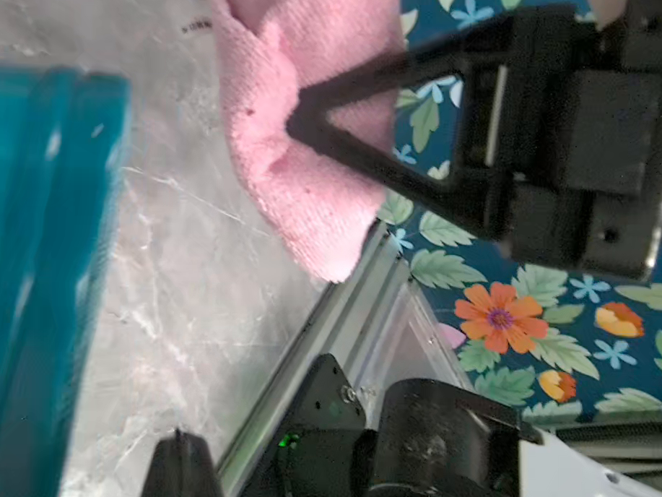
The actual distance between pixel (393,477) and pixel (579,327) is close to 408 mm.
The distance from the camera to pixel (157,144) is 347 mm.
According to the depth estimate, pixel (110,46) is 327 mm from the camera.
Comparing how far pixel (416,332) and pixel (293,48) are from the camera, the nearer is pixel (293,48).
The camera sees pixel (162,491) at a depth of 76 mm.
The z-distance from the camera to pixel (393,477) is 303 mm.
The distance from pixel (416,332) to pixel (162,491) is 571 mm.
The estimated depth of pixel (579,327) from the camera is 640 mm.
